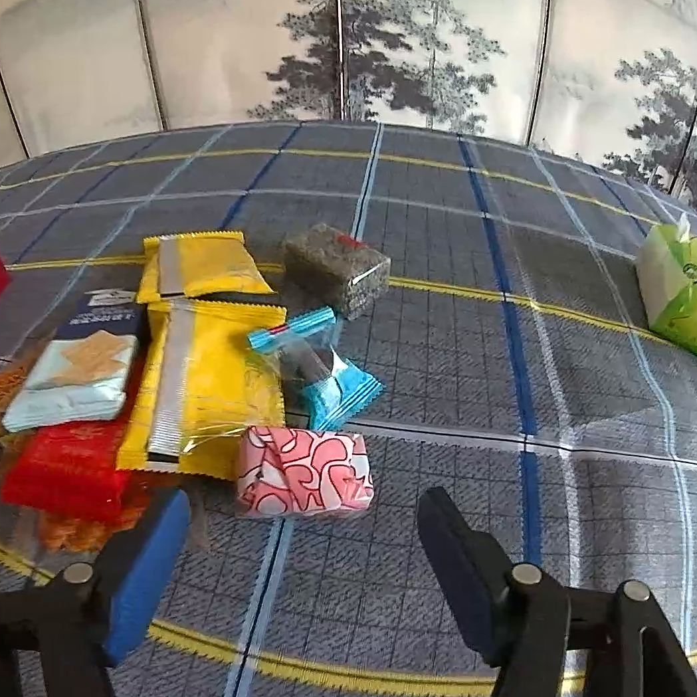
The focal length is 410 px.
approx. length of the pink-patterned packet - 5 centimetres
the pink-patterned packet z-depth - 14 centimetres
